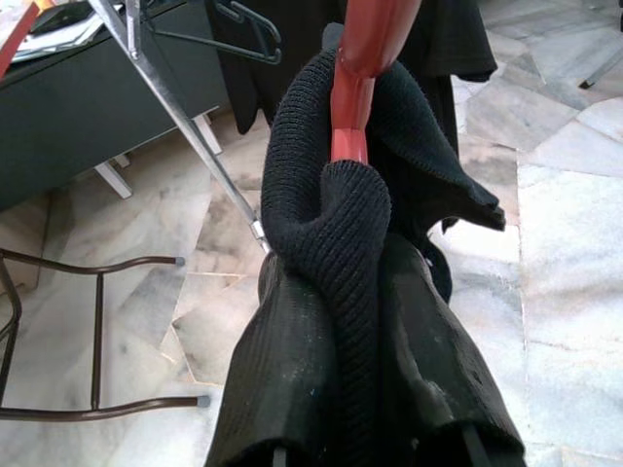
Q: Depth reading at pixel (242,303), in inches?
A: 41.6
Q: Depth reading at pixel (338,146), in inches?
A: 3.5
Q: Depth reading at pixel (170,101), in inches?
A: 21.7
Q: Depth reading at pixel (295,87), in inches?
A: 3.9
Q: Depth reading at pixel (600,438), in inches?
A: 26.6
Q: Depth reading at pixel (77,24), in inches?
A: 43.6
